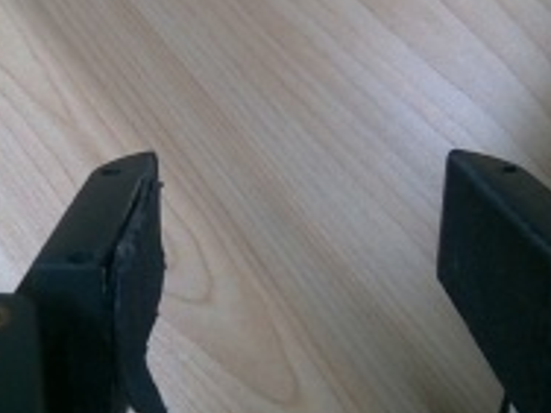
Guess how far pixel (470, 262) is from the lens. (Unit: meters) Roughly 0.096 m
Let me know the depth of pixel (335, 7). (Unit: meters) Roughly 0.199 m
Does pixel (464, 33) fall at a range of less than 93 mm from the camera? Nope
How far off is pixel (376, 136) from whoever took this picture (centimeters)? Roughly 19.3 cm
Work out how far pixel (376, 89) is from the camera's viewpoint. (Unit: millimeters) Roughly 195 mm
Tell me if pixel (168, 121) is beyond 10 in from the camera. Nope
